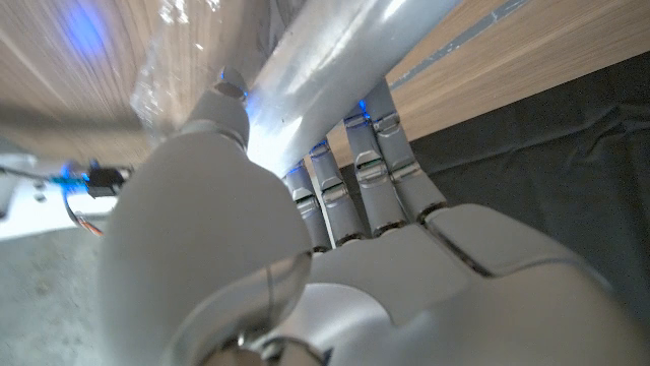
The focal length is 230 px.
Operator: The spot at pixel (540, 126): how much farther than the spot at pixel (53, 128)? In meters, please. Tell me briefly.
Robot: 0.063 meters more distance.
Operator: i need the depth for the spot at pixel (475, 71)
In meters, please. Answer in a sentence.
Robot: The depth is 0.291 meters.
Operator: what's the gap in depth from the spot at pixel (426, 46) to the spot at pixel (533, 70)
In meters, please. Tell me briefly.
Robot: Around 0.067 meters, I think.
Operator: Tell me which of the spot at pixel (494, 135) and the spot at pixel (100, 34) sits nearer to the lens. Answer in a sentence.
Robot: That would be the spot at pixel (100, 34).
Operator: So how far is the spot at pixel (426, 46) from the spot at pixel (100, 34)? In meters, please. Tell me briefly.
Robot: roughly 0.289 meters
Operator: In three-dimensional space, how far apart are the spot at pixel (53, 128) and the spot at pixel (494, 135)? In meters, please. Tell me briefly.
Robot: Roughly 0.706 meters.
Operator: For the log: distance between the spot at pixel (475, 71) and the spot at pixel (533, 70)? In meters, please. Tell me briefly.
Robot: Close to 0.086 meters.
